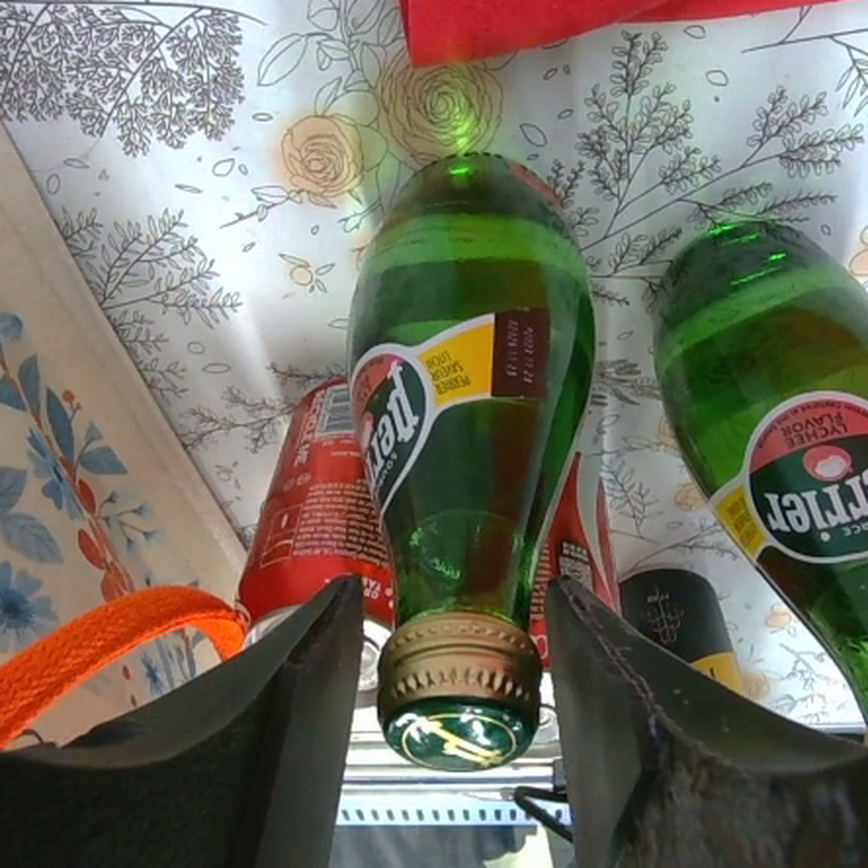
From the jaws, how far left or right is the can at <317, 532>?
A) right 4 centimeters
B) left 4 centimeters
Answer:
B
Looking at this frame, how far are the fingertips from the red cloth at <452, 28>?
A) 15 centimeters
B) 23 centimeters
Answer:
A
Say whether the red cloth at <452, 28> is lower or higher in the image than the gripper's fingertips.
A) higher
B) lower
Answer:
A
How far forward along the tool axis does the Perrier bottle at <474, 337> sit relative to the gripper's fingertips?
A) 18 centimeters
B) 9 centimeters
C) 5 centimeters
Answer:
C
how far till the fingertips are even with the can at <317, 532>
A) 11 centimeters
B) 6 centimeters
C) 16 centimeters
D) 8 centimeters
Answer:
B
